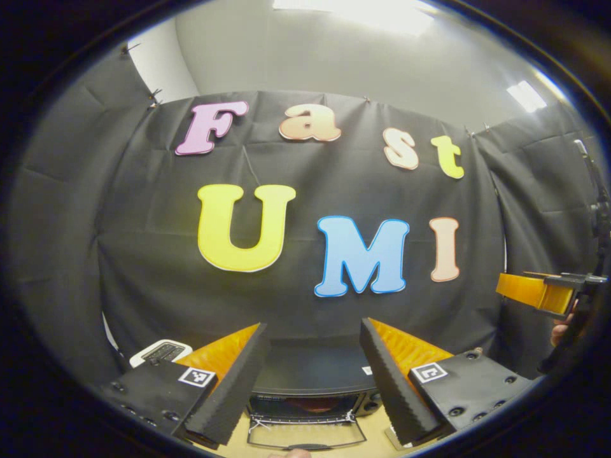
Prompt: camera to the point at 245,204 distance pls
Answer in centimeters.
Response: Looks like 69 centimeters.

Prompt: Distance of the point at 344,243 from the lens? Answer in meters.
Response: That's 0.70 meters.

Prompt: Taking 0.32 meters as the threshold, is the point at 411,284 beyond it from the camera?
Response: yes

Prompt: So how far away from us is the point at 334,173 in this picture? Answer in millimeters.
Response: The camera is 736 millimeters from the point at 334,173.

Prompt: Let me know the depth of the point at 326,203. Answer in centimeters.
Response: Its depth is about 72 centimeters.

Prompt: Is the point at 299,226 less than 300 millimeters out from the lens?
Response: no

